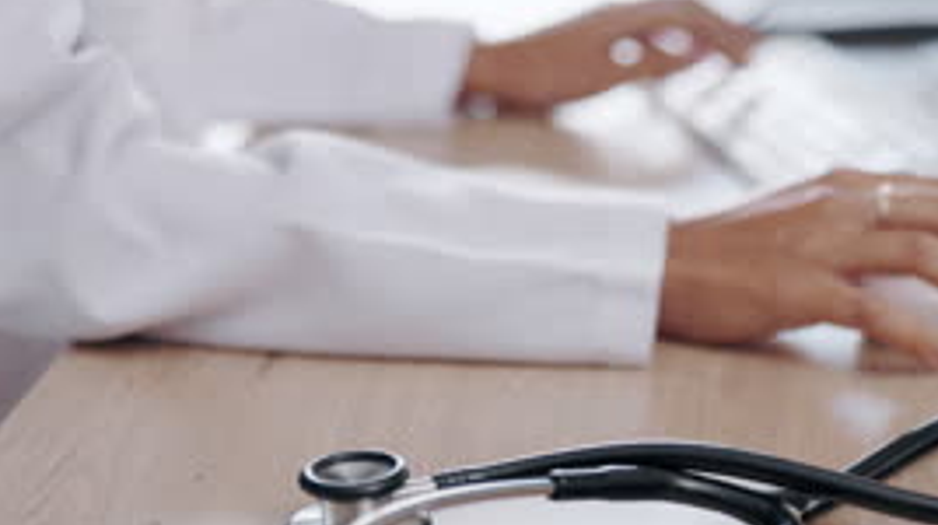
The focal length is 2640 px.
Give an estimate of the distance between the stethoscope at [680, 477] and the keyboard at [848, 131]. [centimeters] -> 42.8 cm
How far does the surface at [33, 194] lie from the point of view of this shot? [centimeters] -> 99.0 cm
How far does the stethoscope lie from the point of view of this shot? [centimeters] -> 86.5 cm
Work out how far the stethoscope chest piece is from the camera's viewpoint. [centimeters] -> 83.9 cm
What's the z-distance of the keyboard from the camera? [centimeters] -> 125.5 cm
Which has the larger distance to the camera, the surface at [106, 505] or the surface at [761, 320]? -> The surface at [761, 320]
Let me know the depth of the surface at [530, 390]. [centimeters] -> 99.0 cm
